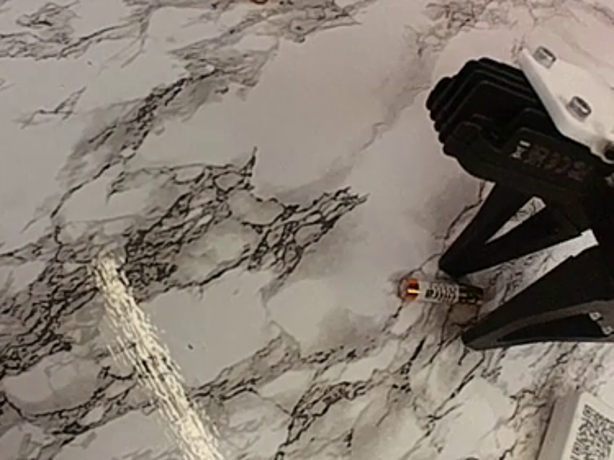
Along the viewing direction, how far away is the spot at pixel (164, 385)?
Close to 20.8 cm.

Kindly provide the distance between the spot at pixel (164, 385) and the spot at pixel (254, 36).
~19.0 cm

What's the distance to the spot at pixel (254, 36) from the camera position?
29.2 cm from the camera.

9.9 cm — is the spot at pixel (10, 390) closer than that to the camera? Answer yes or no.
no

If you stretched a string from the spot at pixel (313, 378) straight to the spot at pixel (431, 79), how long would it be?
19.1 cm

